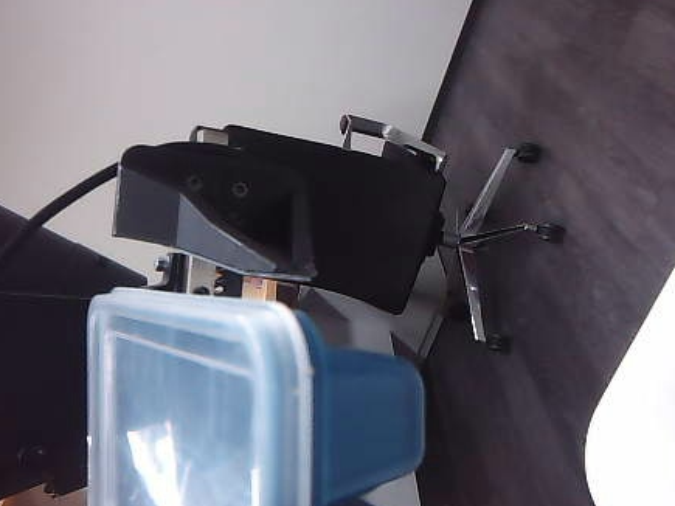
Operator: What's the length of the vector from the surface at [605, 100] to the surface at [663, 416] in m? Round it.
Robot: 1.7 m.
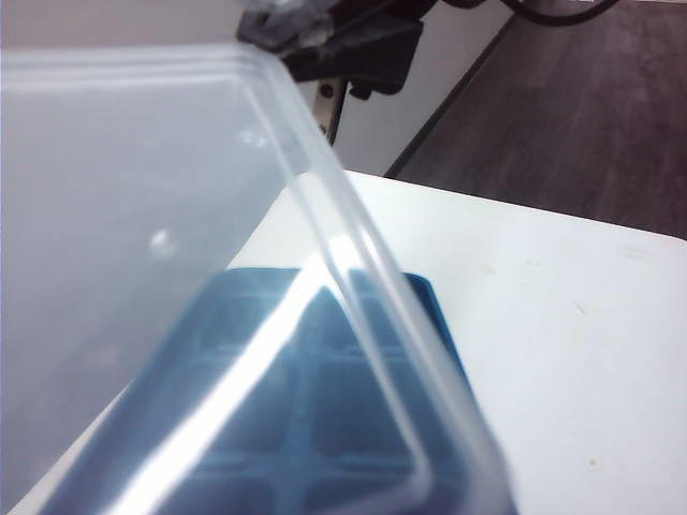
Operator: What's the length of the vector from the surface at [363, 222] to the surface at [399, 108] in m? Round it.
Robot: 1.1 m.
